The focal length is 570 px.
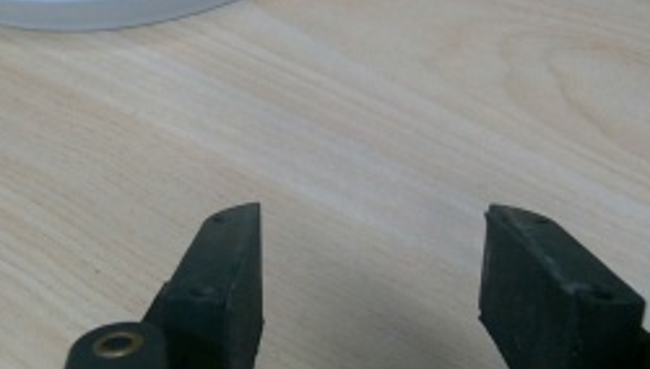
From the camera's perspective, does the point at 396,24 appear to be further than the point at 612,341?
Yes

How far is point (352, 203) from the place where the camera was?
139 mm

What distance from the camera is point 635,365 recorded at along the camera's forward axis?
68mm

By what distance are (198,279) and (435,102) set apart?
97 mm

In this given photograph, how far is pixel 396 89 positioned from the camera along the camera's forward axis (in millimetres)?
155

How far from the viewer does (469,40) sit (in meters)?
0.162

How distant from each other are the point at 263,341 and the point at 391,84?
0.077m

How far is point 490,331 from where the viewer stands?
0.305 ft

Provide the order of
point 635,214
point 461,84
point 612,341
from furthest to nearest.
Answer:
point 461,84, point 635,214, point 612,341

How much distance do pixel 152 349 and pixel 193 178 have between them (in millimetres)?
85

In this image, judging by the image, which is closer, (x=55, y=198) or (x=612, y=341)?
(x=612, y=341)

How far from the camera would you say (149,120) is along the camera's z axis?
155 millimetres

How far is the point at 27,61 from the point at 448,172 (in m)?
0.126

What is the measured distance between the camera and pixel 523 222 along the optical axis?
0.089m

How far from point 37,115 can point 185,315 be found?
0.115 meters

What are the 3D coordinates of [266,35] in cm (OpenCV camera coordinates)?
(-1.7, -4.3, 16.7)

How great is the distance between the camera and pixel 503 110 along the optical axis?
150mm

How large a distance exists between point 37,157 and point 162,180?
0.119 ft

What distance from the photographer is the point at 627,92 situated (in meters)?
0.150

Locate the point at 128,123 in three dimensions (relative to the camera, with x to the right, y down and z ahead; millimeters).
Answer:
(-54, -17, 155)

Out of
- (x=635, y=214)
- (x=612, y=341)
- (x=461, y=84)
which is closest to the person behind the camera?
(x=612, y=341)

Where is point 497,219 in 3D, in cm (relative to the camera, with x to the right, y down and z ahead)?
(2.8, 0.6, 9.1)
